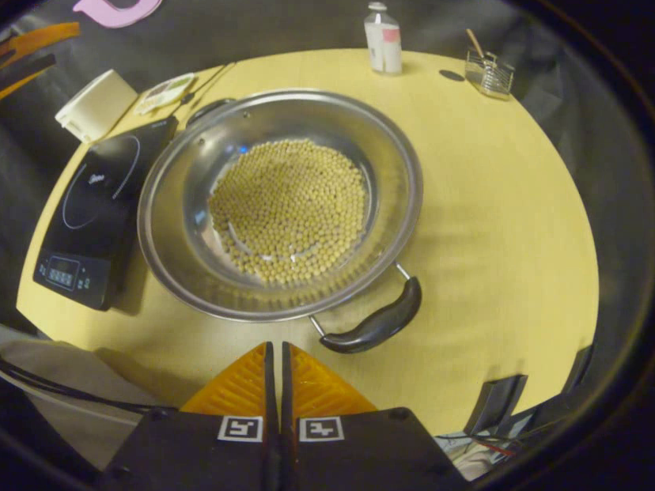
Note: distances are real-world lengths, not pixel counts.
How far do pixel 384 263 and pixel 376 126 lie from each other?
0.517ft

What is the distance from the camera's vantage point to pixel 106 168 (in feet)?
0.837

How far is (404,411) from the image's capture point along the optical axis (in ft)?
0.234

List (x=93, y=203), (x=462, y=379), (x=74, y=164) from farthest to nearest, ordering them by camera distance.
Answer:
(x=74, y=164) → (x=93, y=203) → (x=462, y=379)

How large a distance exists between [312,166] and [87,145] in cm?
67.4

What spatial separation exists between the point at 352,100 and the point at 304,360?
0.904 feet

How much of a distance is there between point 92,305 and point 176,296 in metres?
0.135

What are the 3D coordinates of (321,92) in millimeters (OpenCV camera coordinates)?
(3, -197, 243)

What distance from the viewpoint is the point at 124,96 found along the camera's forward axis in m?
0.408

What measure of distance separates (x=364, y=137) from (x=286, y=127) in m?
0.100

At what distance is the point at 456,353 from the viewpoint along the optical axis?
0.199 meters

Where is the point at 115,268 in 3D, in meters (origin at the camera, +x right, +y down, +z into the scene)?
(-0.228, 0.030, 0.205)

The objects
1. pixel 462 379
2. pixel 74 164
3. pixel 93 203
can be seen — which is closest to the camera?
pixel 462 379

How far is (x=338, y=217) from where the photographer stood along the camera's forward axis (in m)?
0.258

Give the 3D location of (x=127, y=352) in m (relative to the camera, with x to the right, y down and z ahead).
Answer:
(-0.237, 0.155, 0.215)

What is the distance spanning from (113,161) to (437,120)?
19.41 inches

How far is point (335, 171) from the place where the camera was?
0.930ft

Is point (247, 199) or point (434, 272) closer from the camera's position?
point (434, 272)

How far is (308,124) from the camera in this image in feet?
0.903

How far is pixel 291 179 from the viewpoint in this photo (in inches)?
11.16

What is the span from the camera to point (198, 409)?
2.77 inches

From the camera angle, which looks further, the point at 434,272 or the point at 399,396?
the point at 434,272

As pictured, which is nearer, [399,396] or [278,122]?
[399,396]
